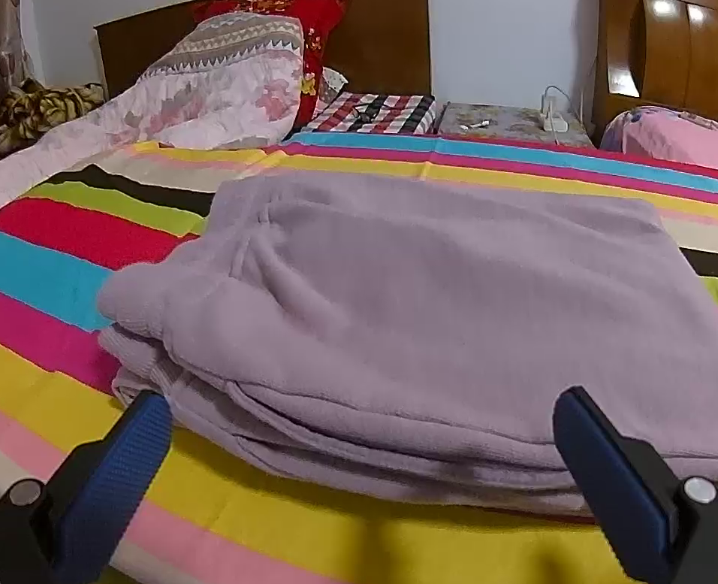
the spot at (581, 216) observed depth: 11.7 inches
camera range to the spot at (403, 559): 6.0 inches
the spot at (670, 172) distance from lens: 18.9 inches
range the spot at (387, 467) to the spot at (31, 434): 8.1 inches
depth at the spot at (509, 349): 7.1 inches
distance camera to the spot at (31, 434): 8.1 inches
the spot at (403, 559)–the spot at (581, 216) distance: 10.0 inches
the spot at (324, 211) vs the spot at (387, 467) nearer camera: The spot at (387, 467)
